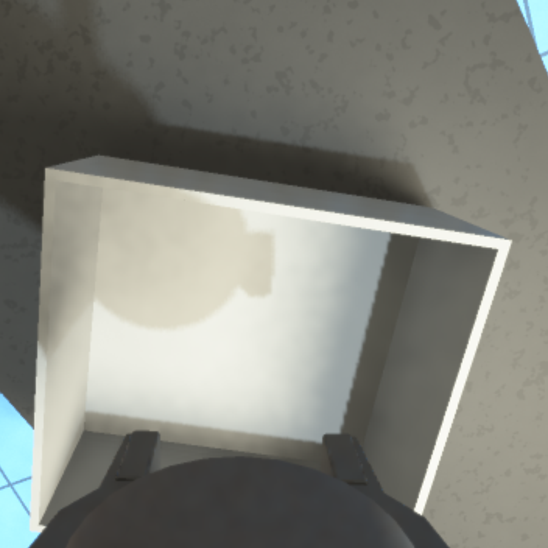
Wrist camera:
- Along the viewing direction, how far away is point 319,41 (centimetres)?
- I'd say 24.3 centimetres.
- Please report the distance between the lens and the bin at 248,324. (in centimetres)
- About 27.6 centimetres.
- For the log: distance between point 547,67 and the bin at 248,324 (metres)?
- They're about 0.189 metres apart.
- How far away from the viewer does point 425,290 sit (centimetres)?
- It's roughly 25.3 centimetres from the lens.
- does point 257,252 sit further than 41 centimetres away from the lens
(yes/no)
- no
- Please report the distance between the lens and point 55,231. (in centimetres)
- Estimated at 18.3 centimetres.
